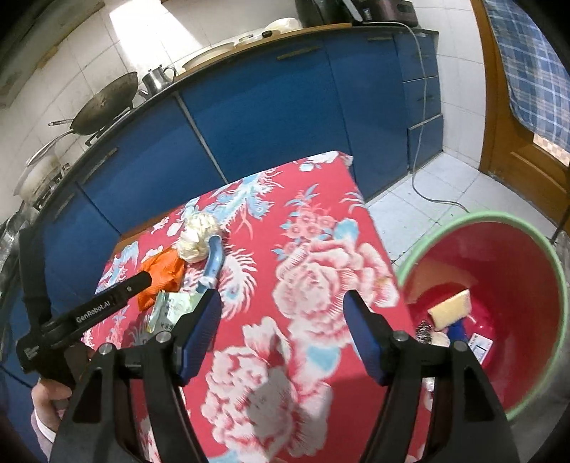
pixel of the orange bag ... (160, 278)
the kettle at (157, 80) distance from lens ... 24.5 inches
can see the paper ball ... yes
